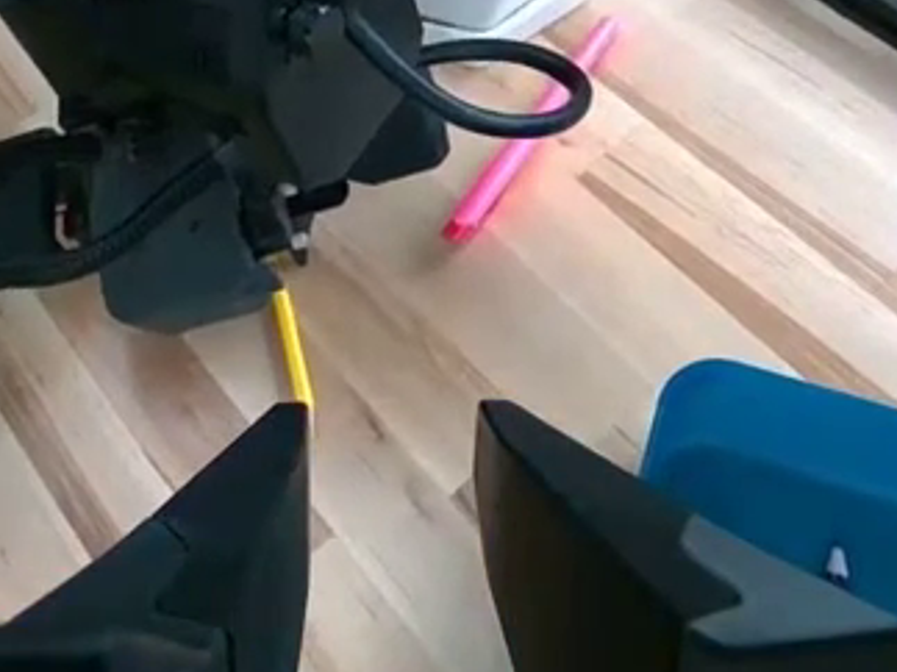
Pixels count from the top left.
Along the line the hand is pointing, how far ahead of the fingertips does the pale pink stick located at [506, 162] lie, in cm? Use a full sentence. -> The approach depth from the fingertips to the pale pink stick located at [506, 162] is about 29.5 centimeters.
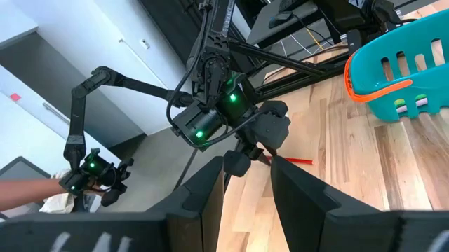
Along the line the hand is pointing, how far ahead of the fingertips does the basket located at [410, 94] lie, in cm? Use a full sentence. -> The approach depth from the fingertips to the basket located at [410, 94] is about 24.6 centimeters.
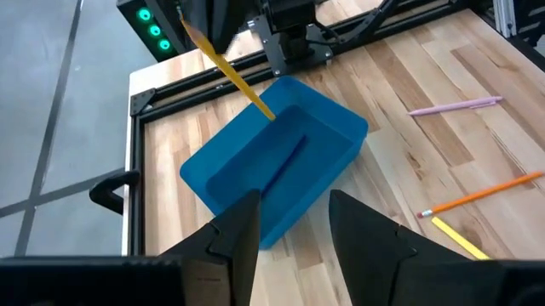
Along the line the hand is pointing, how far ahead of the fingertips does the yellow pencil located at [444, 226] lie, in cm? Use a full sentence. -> The approach depth from the fingertips to the yellow pencil located at [444, 226] is about 22.4 centimeters.
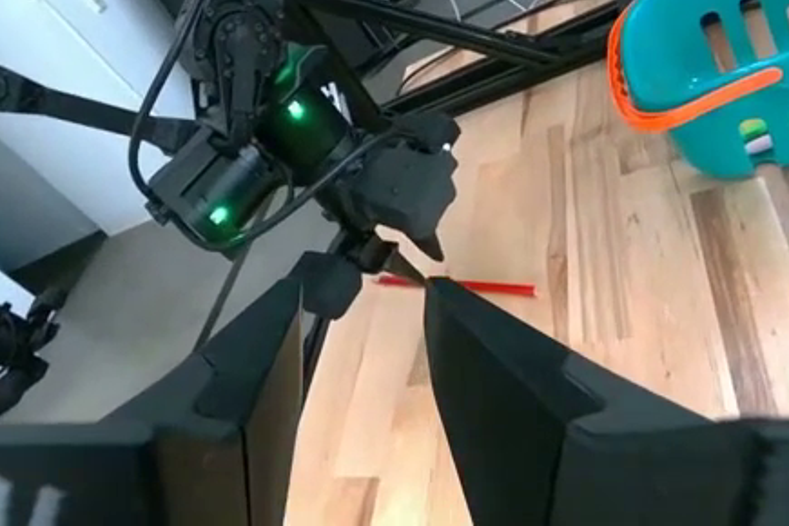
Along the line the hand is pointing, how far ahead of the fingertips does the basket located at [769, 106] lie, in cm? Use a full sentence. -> The approach depth from the fingertips to the basket located at [769, 106] is about 25.0 centimeters.
